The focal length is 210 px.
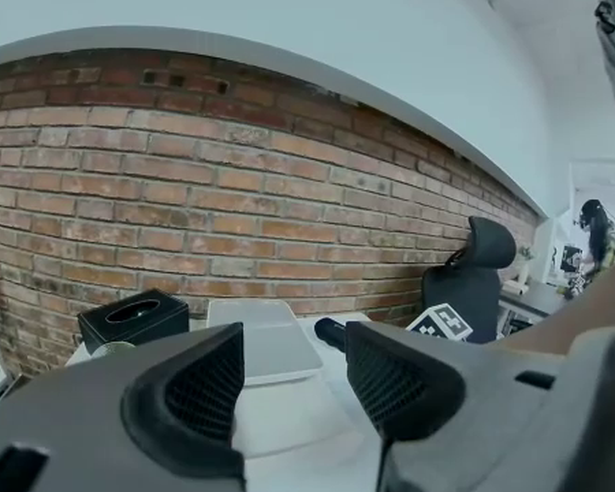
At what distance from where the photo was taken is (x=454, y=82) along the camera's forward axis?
1.664 ft

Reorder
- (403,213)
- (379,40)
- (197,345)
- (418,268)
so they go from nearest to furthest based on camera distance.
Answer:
(197,345), (379,40), (403,213), (418,268)

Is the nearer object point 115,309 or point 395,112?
point 115,309

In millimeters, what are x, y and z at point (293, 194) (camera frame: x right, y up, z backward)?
(-38, 137, -537)

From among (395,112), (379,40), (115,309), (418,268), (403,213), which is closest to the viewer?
(115,309)

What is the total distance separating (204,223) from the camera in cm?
46.8

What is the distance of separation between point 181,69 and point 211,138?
20.7 centimetres

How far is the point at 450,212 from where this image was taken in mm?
821

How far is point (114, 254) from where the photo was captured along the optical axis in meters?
0.396

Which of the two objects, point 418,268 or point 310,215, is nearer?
point 310,215

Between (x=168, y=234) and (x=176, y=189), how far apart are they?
0.113 meters

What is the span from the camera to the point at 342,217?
24.01 inches

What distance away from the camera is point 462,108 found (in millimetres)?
544

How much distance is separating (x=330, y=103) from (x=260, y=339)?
62.6 cm

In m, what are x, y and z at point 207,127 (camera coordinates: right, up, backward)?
(-0.241, 0.283, -0.414)

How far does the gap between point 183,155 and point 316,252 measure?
0.439 meters

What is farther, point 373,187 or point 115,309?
point 373,187

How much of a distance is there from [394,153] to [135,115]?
76.7 cm

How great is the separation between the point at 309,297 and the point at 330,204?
288mm

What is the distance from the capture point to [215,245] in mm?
491

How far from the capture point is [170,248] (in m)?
0.449

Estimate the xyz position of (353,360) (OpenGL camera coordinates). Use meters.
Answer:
(0.023, -0.056, -0.095)

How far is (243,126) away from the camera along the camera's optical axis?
0.446 metres
